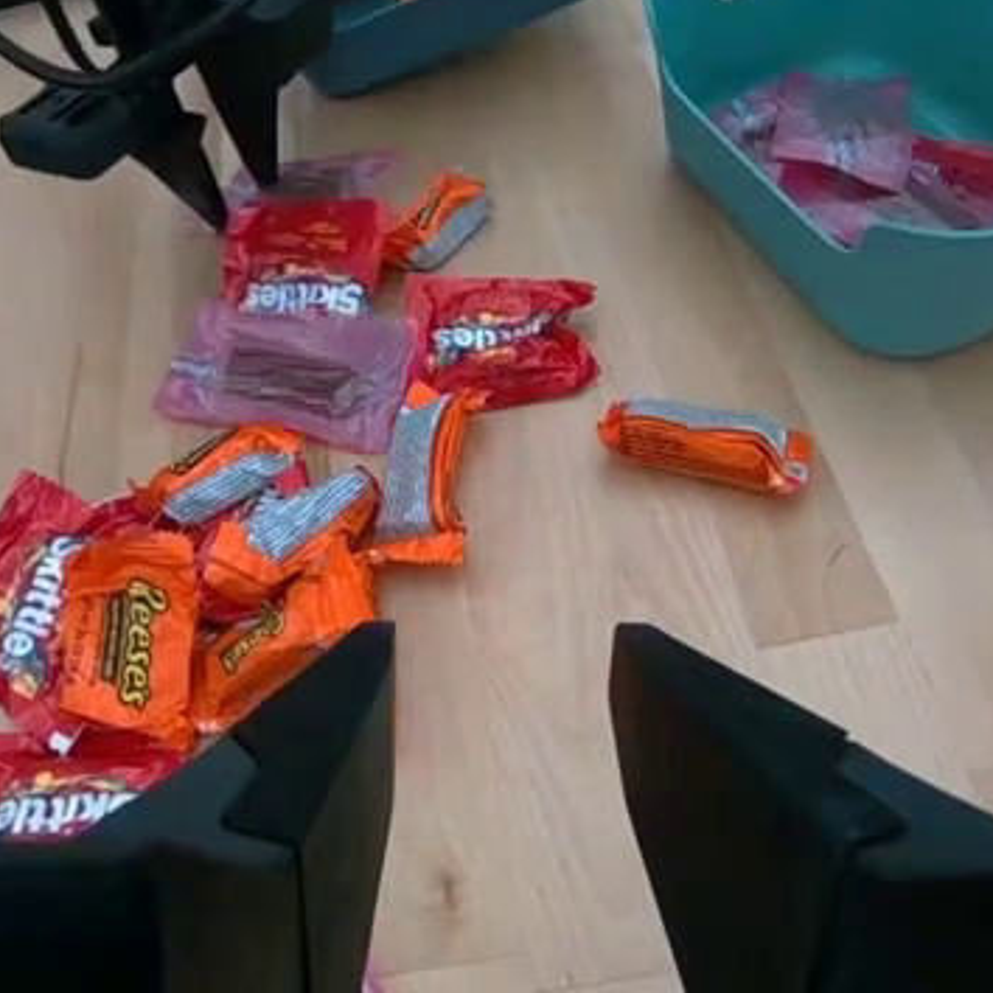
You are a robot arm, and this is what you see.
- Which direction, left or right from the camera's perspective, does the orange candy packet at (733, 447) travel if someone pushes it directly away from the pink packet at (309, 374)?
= right
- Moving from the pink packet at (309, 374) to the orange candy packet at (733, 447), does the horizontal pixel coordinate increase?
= yes
